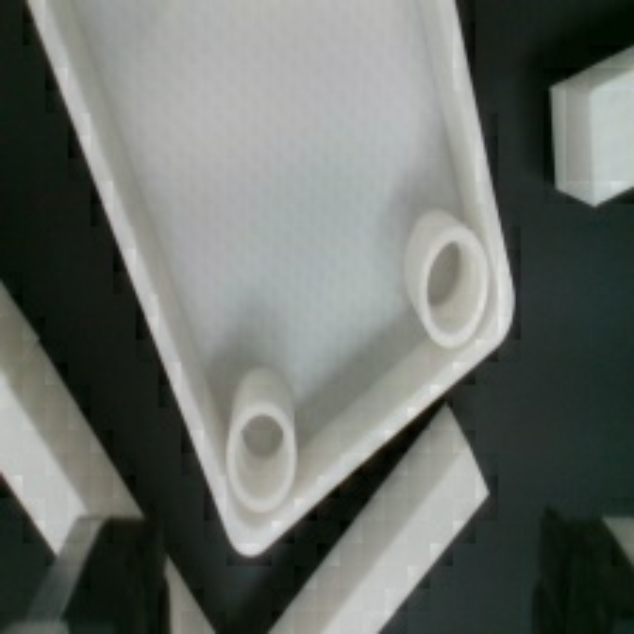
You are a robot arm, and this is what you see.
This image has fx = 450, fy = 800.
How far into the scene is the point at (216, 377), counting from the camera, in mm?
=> It's 230 mm away.
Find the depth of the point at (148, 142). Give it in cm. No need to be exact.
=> Depth: 21 cm.
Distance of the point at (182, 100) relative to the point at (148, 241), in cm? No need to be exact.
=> roughly 4 cm
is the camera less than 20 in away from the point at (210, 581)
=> Yep
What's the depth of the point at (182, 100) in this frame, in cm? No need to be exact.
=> The point at (182, 100) sits about 21 cm away.
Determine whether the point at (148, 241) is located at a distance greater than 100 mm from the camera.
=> Yep
